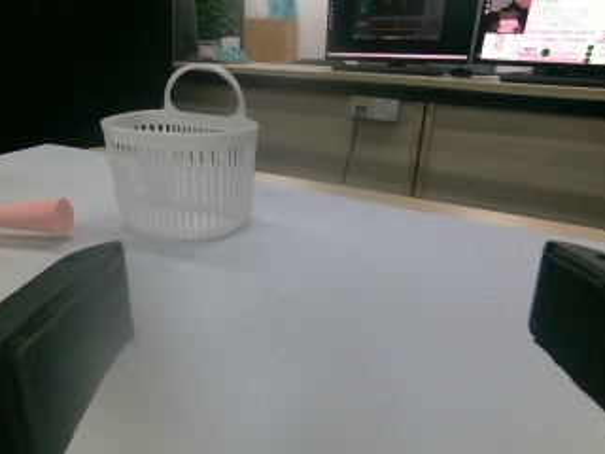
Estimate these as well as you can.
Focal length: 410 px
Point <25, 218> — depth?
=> 326 mm
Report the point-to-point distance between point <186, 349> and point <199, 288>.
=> 63 mm
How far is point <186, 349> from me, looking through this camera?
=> 233 mm
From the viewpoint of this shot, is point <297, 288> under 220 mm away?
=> no
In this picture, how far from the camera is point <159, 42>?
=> 1281 mm
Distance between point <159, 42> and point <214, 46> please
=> 908 mm
